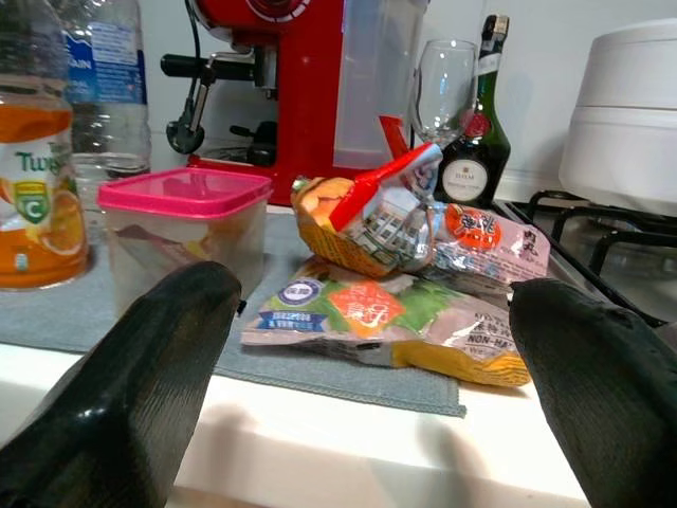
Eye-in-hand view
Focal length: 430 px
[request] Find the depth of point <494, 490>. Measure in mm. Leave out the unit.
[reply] 138
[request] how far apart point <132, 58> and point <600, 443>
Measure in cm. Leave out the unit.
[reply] 33.3
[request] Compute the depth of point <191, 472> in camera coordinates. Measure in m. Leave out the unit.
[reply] 0.157
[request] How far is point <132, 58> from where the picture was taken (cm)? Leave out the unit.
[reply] 29.6
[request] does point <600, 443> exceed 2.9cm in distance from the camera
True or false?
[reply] true
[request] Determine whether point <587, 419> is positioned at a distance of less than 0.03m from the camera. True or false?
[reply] false
